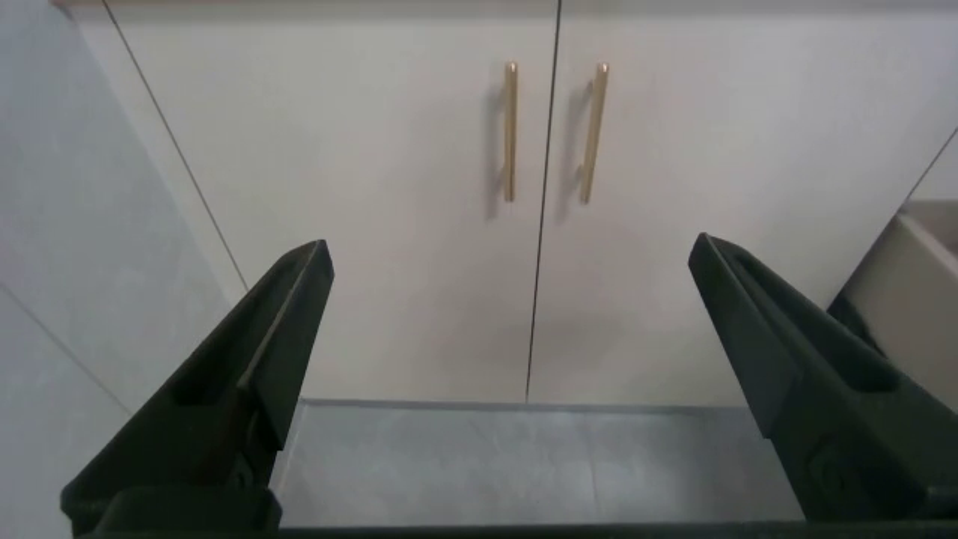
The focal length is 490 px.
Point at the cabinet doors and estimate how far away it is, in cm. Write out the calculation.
Location: (554, 225)
Opposite edges: (547, 200), (902, 204)
Size in the image = √((902 - 547)² + (204 - 200)²) = 355 px
Actual size ≈ 36.8 cm
Distance = focal length · actual size / size in the image = 490 · 36.8 / 355 = 50.8 cm
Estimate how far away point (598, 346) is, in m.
0.663
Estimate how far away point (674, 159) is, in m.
0.461
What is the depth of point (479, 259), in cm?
55.3
